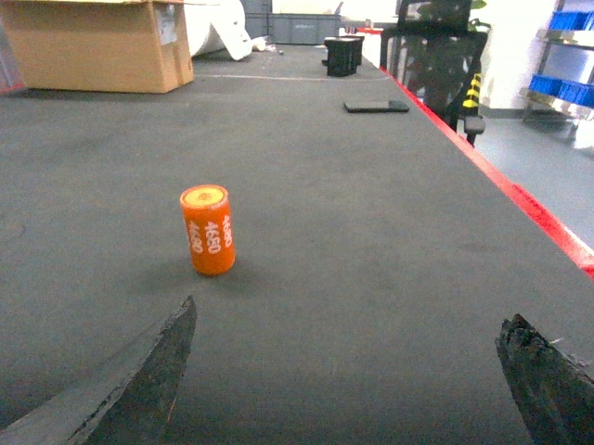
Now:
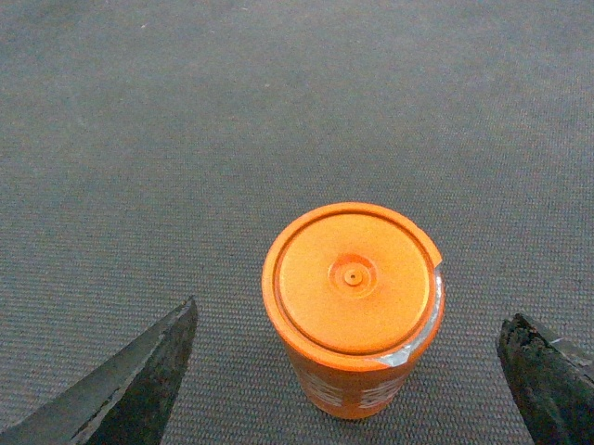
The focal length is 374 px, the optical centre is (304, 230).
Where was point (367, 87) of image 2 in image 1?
[242, 181]
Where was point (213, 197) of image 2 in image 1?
[157, 218]
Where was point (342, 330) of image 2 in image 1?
[186, 204]
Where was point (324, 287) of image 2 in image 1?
[184, 198]
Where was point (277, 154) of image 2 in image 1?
hidden
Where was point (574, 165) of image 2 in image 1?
[322, 209]
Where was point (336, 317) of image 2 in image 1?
[186, 202]
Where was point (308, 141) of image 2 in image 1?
hidden
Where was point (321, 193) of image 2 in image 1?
hidden
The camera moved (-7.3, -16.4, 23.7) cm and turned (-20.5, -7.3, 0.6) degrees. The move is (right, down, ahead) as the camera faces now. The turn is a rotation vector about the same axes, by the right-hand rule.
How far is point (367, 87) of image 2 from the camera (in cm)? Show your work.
Match in image 1: (242, 181)
Lens distortion: small
Without the rotation = (242, 181) rotated by (20.5, 7.3, -0.6) degrees = (285, 34)
Parallax in x = 285 − 367 = -82 px
Pixels from centre = 285 − 304 = -19 px
Depth = (focal length × move right − pixels from centre × move ahead) ÷ parallax = (374 × (-7.3) − (-19) × 23.7) ÷ (-82) = (-2730.2 − (-450.3)) ÷ (-82) = -2279.9 ÷ (-82) = 27.8 cm
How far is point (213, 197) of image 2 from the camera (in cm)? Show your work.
Match in image 1: (157, 218)
Lens distortion: small
Without the rotation = (157, 218) rotated by (20.5, 7.3, -0.6) degrees = (200, 81)
Parallax in y = 81 − 197 = -116 px
Pixels from centre = 81 − 230 = -149 px
Depth = (focal length × move down − pixels from centre × move ahead) ÷ parallax = (374 × (-16.4) − (-149) × 23.7) ÷ (-116) = (-6133.6 − (-3531.3)) ÷ (-116) = -2602.3 ÷ (-116) = 22.4 cm
